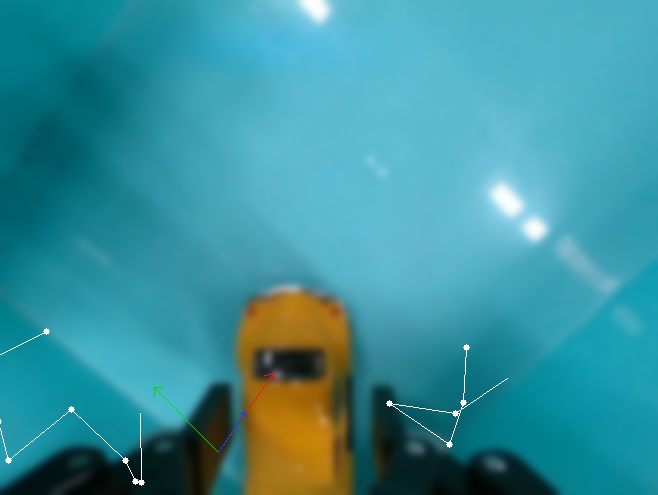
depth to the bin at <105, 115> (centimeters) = 17
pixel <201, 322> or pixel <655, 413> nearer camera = pixel <655, 413>
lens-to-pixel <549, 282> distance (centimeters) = 18
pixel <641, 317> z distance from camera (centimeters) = 16
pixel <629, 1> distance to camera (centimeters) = 16
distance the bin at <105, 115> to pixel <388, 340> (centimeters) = 14
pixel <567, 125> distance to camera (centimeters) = 16
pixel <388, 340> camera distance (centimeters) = 18
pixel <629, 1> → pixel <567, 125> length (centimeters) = 5
